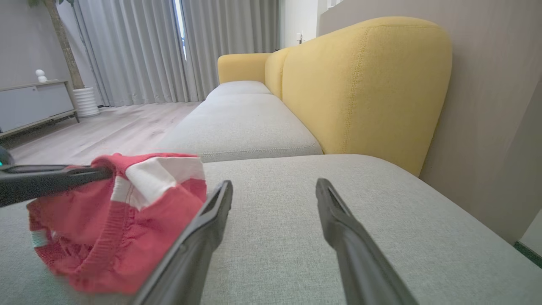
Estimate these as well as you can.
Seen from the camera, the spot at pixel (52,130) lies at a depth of 219 cm.
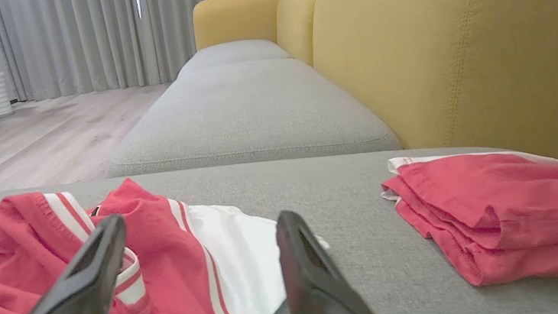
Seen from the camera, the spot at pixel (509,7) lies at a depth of 59 cm.
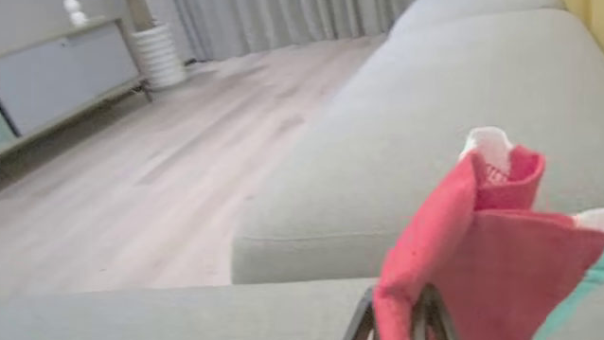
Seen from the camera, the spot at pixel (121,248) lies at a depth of 146 cm.
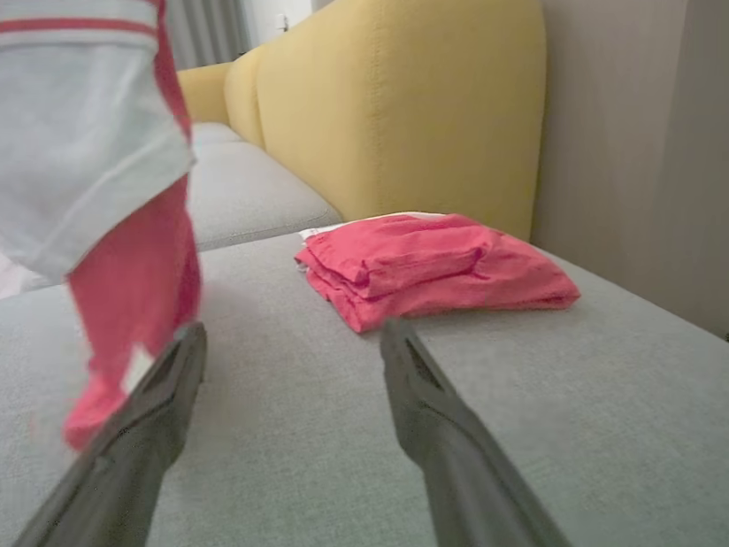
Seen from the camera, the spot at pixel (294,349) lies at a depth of 30 cm.
